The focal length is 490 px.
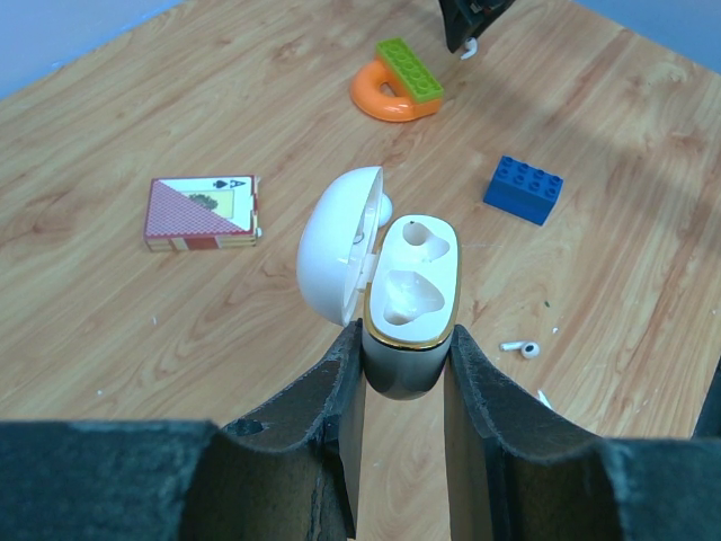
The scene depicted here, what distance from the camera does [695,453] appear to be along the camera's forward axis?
0.031 meters

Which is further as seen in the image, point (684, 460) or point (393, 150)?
point (393, 150)

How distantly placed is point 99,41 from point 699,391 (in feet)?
2.298

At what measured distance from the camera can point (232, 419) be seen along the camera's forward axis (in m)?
0.373

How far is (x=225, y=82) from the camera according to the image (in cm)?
54.9

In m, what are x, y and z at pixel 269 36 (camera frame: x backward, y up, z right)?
(-0.590, 0.276, -0.106)

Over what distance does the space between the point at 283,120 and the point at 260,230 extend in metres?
0.153

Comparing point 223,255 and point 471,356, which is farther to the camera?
point 223,255

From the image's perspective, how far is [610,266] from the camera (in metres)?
0.448

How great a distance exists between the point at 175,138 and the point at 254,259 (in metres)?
0.166

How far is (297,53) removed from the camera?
577 millimetres

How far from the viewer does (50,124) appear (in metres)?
0.507

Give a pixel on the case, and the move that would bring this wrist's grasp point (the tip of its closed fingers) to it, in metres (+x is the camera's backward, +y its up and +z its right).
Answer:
[412,282], offset (0.029, 0.016, -0.002)

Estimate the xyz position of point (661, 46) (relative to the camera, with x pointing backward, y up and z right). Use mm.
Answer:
(-627, 308, 414)

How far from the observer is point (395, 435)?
369mm

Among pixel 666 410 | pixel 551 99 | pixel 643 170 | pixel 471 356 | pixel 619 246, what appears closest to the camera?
pixel 471 356

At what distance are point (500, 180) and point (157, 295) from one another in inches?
12.53

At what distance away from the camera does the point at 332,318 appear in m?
0.111
